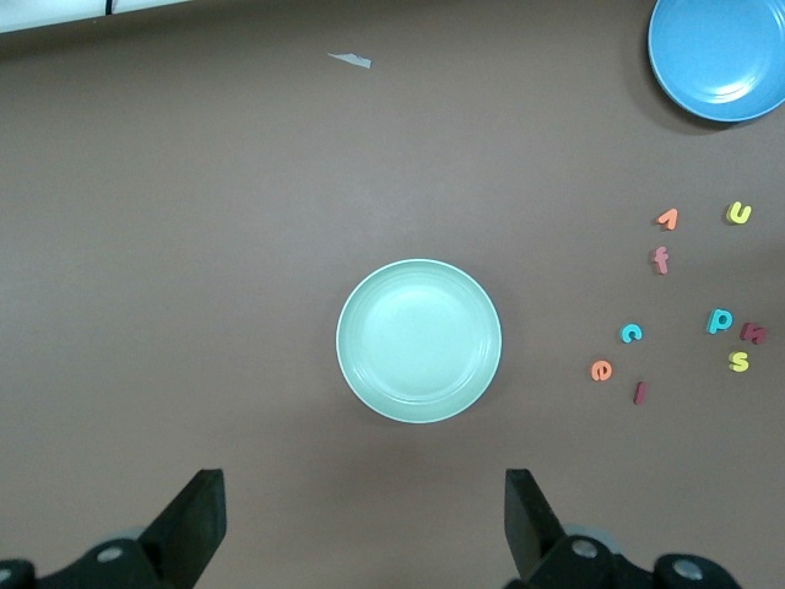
<question>How much farther forward along the gripper's pointing direction is the green plate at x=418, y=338 than the fingertips? (in inches) Round it.</question>
<answer>Around 17 in forward.</answer>
<question>Are you pointing at the green plate closely enough that the miss is under 1 in? (yes/no)</question>
<answer>No.</answer>
